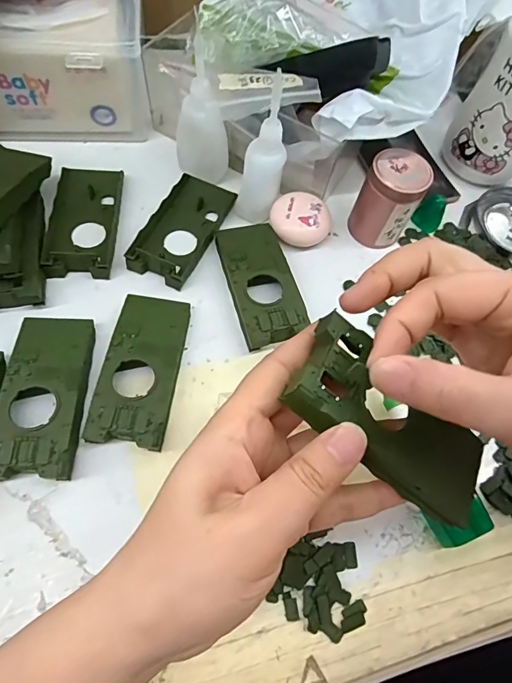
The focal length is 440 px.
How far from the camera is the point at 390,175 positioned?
1.026ft

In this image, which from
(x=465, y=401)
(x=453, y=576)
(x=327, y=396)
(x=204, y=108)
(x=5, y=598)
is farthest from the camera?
(x=204, y=108)

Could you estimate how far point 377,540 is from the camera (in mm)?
265

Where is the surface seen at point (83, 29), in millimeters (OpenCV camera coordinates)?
(-128, -233, 326)

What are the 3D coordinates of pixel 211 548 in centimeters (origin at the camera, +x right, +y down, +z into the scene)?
(-1.5, 6.9, 14.5)

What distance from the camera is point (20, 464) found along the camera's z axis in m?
0.245

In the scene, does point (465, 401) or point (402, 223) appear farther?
point (402, 223)

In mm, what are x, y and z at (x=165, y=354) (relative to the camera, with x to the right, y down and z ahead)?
(-59, 8, 284)

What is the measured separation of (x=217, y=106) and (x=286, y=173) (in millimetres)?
74

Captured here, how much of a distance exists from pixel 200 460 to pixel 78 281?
21.5cm

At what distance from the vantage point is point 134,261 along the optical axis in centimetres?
32.0

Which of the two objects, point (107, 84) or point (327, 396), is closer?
point (327, 396)

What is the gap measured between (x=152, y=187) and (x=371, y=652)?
36.1 cm

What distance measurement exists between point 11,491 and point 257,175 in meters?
0.266

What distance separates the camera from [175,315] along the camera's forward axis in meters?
0.305

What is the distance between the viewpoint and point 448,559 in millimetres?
263

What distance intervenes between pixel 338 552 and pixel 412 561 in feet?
0.152

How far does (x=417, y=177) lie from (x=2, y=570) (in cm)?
36.1

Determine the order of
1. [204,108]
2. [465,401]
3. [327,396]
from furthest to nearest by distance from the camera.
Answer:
[204,108], [327,396], [465,401]

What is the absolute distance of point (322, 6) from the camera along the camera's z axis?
35.4 cm

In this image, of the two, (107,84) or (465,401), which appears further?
(107,84)

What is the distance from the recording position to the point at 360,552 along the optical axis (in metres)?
0.261

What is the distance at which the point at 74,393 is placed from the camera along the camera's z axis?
268mm
